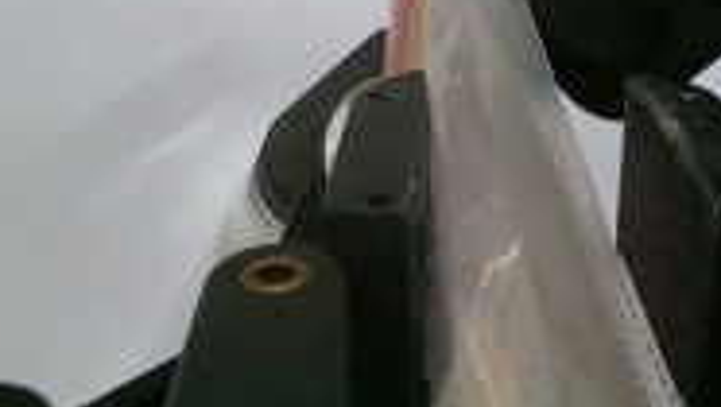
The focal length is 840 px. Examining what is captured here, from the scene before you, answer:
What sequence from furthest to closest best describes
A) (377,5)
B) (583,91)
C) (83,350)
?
(377,5) > (83,350) > (583,91)

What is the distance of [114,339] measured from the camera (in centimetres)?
27.7

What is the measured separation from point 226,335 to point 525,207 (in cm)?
3.4

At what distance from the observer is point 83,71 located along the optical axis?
0.30 metres

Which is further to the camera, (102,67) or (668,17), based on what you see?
(102,67)

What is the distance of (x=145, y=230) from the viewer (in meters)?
0.29

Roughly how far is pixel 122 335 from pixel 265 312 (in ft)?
0.72

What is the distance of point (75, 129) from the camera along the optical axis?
0.967 ft

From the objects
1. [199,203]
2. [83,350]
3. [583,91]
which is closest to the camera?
[583,91]

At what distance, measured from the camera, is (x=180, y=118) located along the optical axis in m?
0.31

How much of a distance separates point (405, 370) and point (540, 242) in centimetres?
1.8

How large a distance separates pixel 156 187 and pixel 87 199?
22mm

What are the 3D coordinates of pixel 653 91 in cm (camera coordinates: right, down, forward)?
(3.6, -1.4, 10.1)

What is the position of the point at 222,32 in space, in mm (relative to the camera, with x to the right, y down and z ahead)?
(-52, -65, 323)

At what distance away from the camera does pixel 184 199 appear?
0.30 m

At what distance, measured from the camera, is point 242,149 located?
31.0 centimetres

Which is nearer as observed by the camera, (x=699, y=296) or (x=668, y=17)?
(x=699, y=296)

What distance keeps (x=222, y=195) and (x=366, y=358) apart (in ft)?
0.74

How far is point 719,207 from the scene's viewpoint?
2.95 inches

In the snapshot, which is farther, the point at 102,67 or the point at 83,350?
the point at 102,67

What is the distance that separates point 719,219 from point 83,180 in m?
0.25

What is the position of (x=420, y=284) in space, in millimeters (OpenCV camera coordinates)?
(6, 8, 82)

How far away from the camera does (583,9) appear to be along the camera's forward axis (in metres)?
0.22
